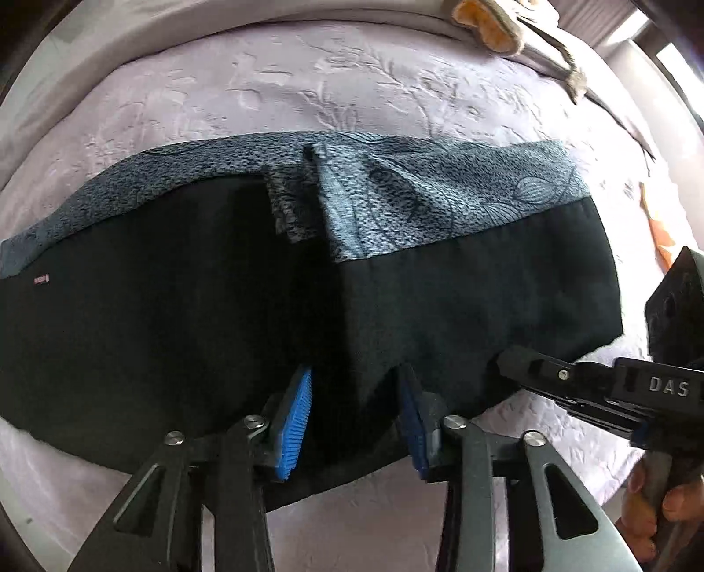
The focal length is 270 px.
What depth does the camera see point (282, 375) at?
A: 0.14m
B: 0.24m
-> A
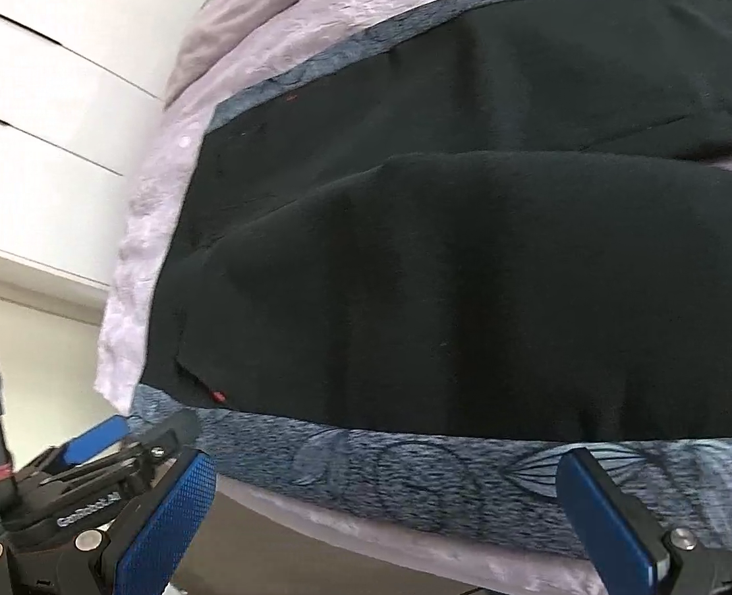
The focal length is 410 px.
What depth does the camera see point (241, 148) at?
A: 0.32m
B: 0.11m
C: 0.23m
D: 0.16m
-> A
